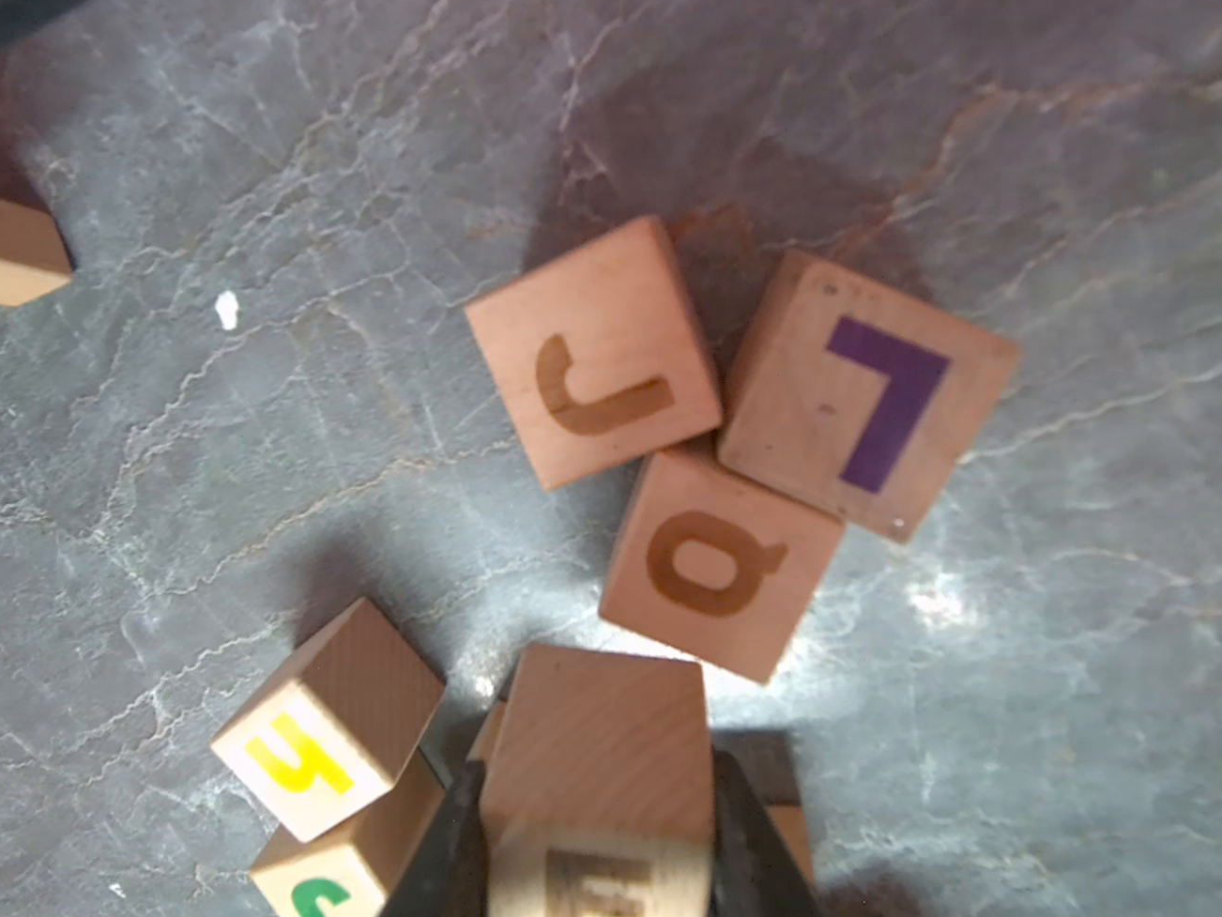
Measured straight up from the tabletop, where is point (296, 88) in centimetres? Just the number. 0.0
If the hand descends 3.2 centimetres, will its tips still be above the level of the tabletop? yep
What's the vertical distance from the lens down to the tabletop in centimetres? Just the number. 11.8
